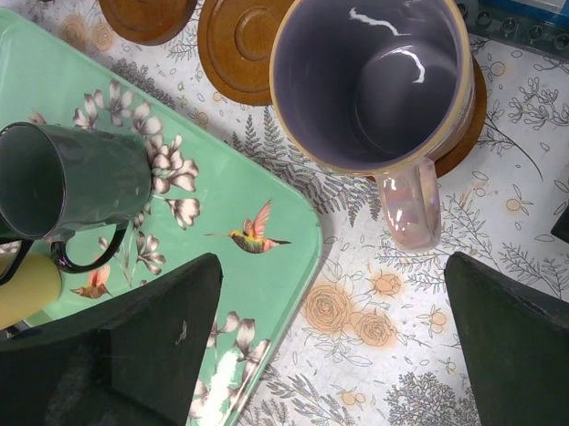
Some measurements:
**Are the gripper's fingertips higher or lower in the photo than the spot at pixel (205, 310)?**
Higher

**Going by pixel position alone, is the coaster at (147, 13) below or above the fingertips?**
Above

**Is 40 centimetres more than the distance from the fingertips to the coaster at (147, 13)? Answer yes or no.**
Yes

